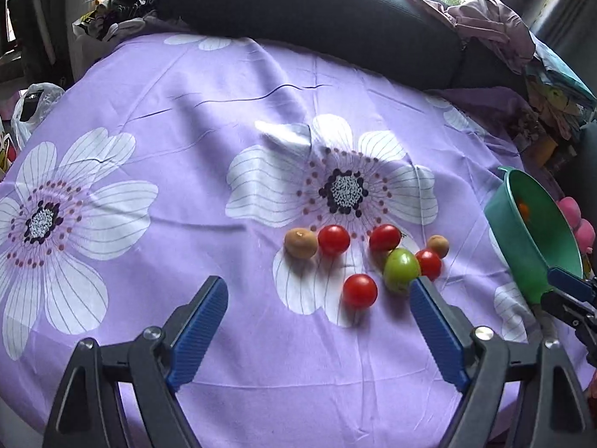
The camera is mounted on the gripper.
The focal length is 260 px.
Compared to the purple flowered cloth near x=171, y=169, does the brown fruit near x=300, y=243 lie to the left or the right in this wrist-camera image? right
Seen from the wrist camera, is moving the purple flowered cloth near x=171, y=169 toward the green fruit near x=402, y=268 a move to the right or to the left? right
Estimate the width of the brown fruit near x=300, y=243: is it below 60 millimeters? yes
The green fruit near x=402, y=268 doesn't move. Which way, right or left, does the green bowl near x=529, y=258 need to travel in the image to reach it? left
To be placed on the green bowl near x=529, y=258, does the purple flowered cloth near x=171, y=169 have to go down or up in the frame? down
To place the brown fruit near x=300, y=243 at the purple flowered cloth near x=171, y=169, would a person move it down or up in the picture? up
